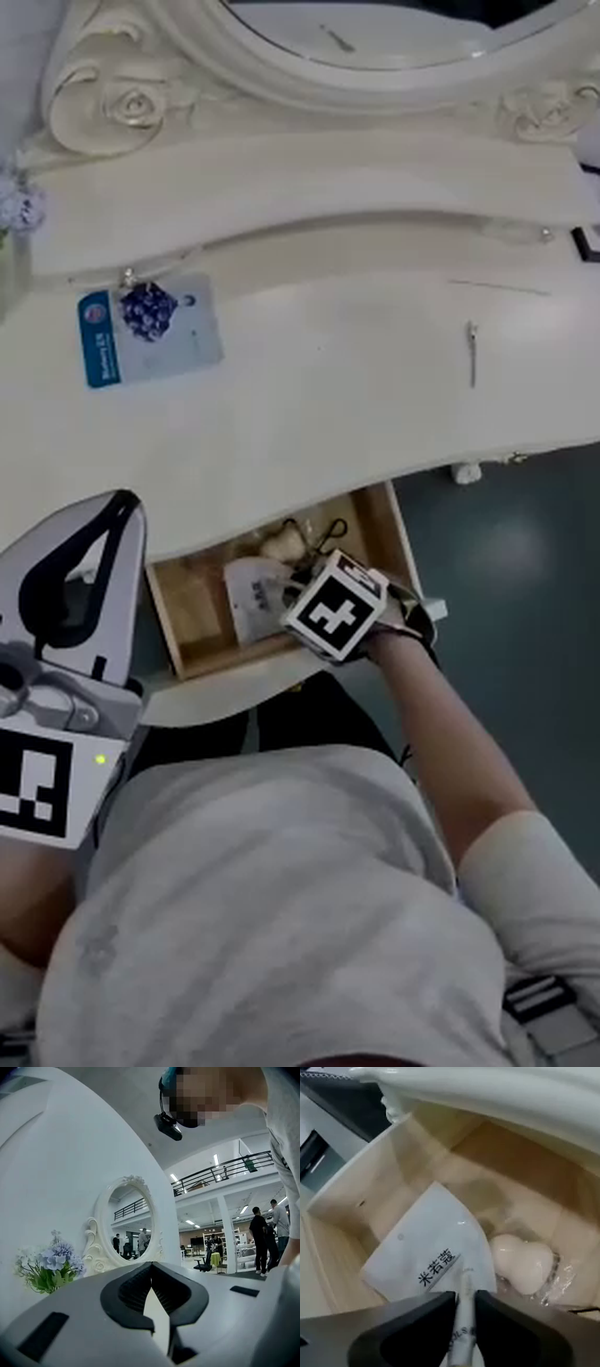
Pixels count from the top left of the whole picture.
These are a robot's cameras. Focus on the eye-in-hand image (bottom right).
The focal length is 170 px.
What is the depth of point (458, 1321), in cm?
9.2
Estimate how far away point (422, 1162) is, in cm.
20.3
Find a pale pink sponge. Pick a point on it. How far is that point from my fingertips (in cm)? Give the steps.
Where the fingertips would meet: pixel (459, 1288), depth ≈ 10.7 cm
Pale pink sponge: pixel (523, 1262), depth ≈ 13.1 cm
Forward = object depth - fingertip depth = 13.1 - 10.7 = 2.4 cm
Right of the fingertips ≈ 5.0 cm
Down from the fingertips ≈ -1.0 cm
Straight-line distance = √(forward² + right² + down²) = √(2.4² + 5.0² + (-1.0)²) = 5.6 cm
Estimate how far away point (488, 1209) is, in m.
0.179
